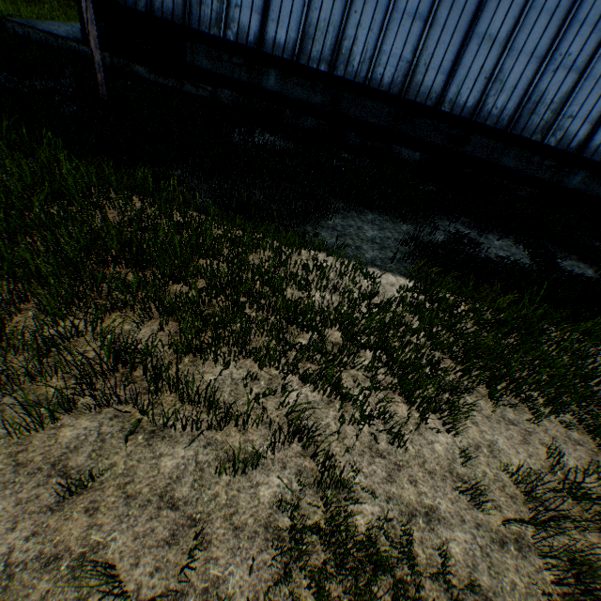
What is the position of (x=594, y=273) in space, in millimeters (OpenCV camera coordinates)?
(8810, -801, 8992)

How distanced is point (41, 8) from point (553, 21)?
25733 mm

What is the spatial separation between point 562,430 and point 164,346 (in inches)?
226

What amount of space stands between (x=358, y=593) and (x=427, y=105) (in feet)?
46.6

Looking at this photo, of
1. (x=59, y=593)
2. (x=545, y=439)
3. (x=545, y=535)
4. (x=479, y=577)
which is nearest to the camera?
(x=59, y=593)

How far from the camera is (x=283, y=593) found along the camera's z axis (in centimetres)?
247

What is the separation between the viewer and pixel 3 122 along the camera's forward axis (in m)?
6.53

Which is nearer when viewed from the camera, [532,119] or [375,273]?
[375,273]

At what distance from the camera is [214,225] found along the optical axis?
5.96 m

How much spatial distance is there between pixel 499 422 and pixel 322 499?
2903 mm

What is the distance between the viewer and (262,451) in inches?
116

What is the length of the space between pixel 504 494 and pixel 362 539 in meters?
1.99

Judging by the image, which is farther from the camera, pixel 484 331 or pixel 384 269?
pixel 384 269

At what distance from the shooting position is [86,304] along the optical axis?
3926 millimetres

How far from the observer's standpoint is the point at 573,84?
1085cm

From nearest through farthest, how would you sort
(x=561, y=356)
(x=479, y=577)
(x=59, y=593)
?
(x=59, y=593), (x=479, y=577), (x=561, y=356)

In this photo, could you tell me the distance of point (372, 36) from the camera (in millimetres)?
10906

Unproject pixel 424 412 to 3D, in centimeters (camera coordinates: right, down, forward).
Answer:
(161, 145, 389)

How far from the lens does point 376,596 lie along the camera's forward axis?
7.92ft

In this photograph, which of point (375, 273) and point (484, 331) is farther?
point (375, 273)

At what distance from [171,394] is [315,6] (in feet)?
45.4

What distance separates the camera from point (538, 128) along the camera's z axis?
37.9 feet

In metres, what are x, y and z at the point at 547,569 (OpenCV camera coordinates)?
(2.48, 2.70, 3.02)
